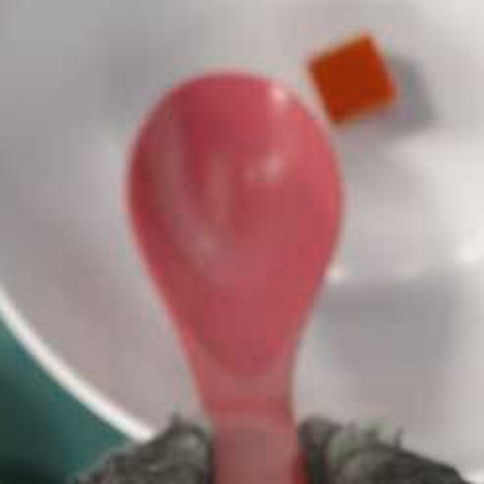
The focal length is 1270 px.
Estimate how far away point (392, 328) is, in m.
0.254
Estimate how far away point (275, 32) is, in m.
0.271
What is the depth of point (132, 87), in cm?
26.4
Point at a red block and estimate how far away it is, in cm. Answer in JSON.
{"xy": [349, 75], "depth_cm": 25.6}
